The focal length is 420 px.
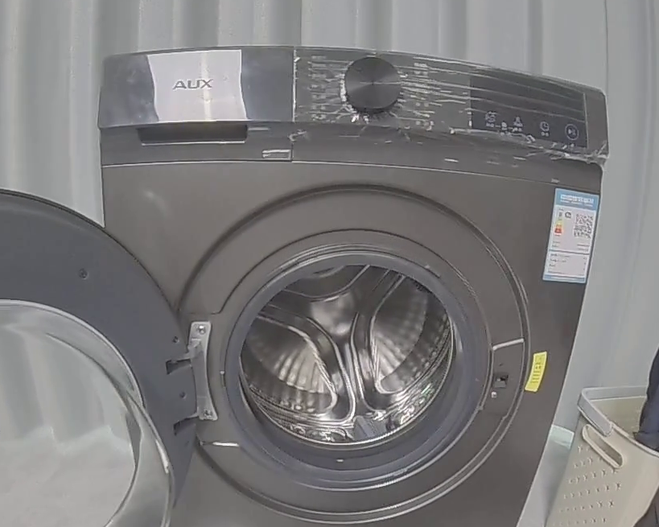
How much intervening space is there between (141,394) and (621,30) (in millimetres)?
1424

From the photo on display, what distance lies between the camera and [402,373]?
76.9 cm

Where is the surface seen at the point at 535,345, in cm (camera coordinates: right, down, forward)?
(26.6, 9.8, 50.2)

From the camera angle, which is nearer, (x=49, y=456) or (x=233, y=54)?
(x=49, y=456)

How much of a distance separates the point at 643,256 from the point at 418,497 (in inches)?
43.12

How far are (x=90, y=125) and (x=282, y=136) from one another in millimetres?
705

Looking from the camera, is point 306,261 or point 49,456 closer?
point 49,456

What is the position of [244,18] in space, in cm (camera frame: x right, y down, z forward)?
(-18.1, -56.1, 88.4)

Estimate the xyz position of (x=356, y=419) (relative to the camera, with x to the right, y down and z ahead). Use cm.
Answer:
(5.7, 30.2, 77.6)

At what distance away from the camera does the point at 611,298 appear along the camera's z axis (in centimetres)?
109.8

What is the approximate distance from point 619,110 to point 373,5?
72.7 cm

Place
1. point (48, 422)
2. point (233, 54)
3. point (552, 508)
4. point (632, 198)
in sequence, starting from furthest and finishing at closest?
point (632, 198) → point (552, 508) → point (233, 54) → point (48, 422)

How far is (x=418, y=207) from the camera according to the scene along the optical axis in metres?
0.47

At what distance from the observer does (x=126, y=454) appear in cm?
36.5

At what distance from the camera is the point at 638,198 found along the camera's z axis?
103.8 cm

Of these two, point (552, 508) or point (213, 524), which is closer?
point (213, 524)

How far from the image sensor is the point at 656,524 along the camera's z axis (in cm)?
48.1

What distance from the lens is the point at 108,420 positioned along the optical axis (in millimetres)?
351

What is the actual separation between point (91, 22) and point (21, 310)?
2.833 feet

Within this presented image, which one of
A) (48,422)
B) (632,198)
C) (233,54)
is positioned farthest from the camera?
(632,198)

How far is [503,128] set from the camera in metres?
0.44

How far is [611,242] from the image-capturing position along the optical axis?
3.579 ft

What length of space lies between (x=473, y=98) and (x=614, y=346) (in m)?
1.03
